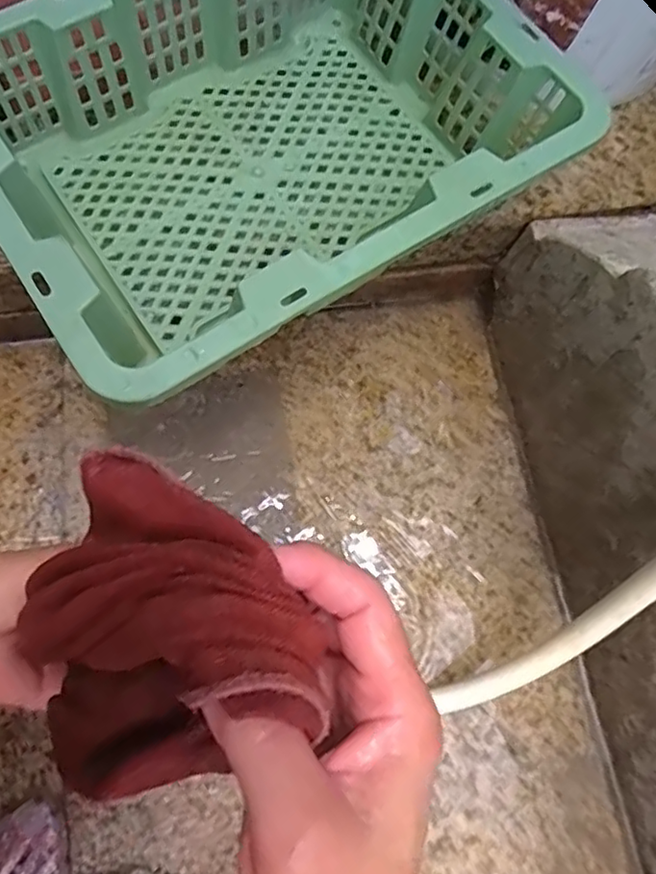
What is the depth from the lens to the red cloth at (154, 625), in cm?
20.8
